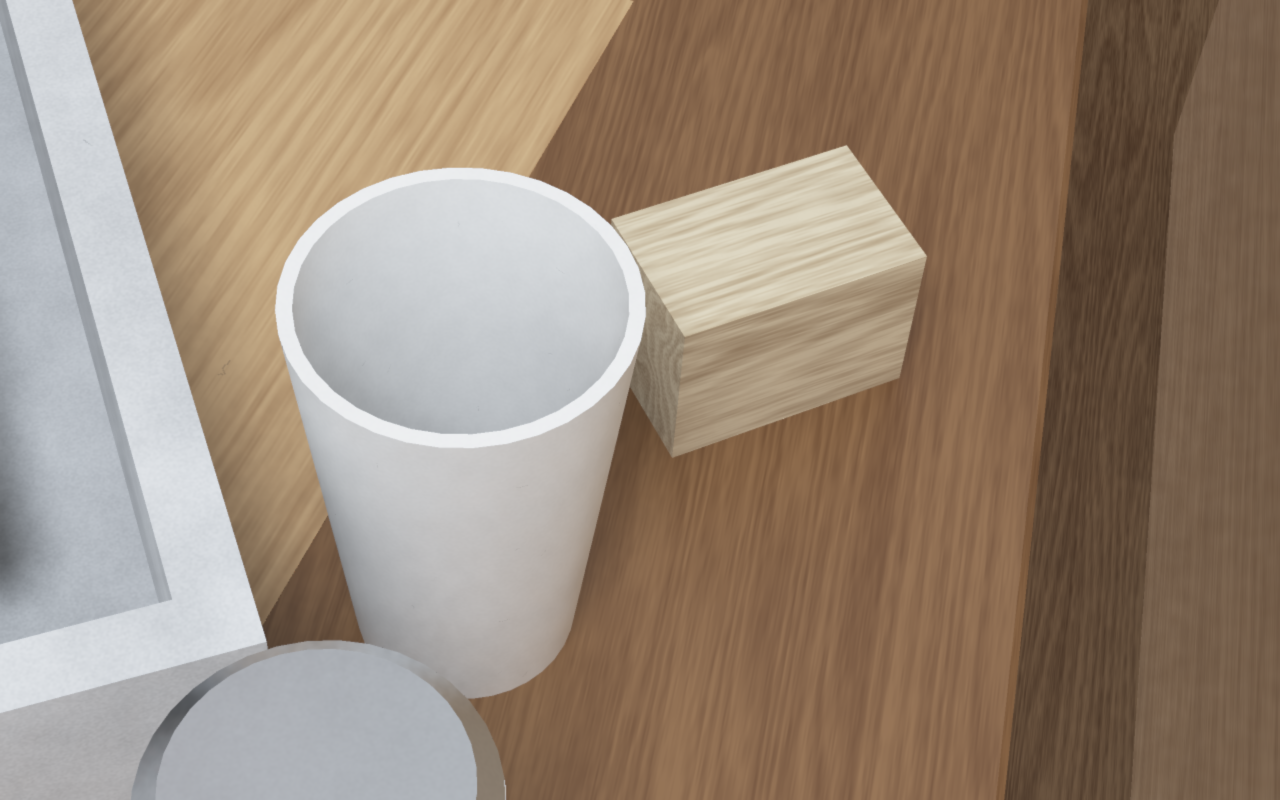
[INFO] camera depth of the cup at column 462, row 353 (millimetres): 471
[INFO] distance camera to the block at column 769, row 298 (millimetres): 500
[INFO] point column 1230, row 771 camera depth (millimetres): 1202
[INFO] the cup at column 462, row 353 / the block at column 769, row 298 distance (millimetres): 73
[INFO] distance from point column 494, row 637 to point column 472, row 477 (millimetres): 65
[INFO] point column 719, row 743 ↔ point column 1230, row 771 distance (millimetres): 791
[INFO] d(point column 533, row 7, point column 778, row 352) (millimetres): 155
